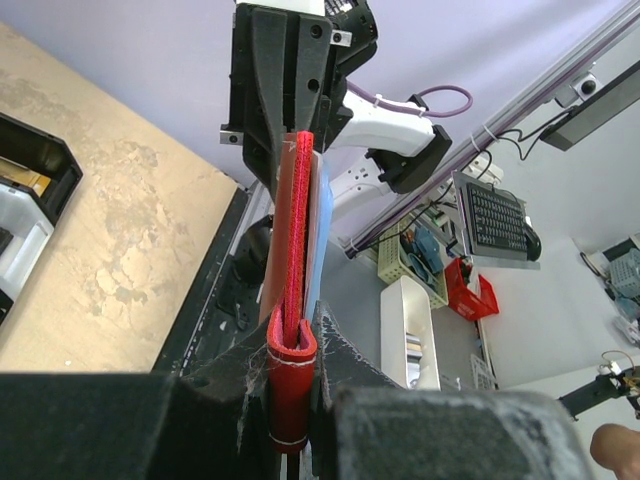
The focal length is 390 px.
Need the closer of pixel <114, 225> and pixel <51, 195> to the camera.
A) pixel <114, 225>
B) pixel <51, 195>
B
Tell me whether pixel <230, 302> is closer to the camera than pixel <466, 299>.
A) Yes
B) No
A
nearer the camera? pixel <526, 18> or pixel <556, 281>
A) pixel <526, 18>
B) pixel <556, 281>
A
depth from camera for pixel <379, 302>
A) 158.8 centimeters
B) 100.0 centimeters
B
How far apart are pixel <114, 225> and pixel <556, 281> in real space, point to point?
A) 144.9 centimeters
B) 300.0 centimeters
B
